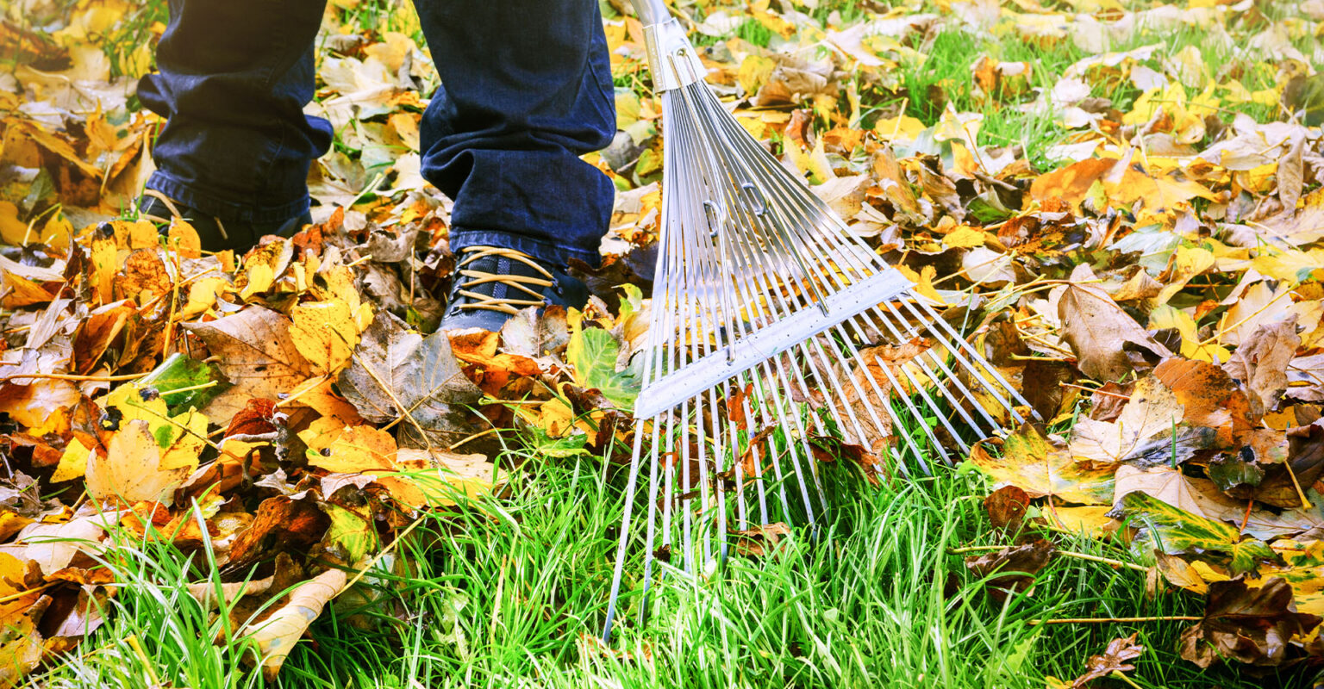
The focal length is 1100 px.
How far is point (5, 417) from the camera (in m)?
0.929
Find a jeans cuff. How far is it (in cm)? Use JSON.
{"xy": [222, 205], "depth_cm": 124.9}
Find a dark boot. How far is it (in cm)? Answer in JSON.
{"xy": [504, 287], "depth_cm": 106.3}
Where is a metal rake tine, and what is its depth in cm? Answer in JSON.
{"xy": [704, 350], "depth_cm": 90.1}
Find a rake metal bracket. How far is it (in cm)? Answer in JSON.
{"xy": [767, 343], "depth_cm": 91.2}
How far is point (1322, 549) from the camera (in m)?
0.725
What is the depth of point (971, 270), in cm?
106.9
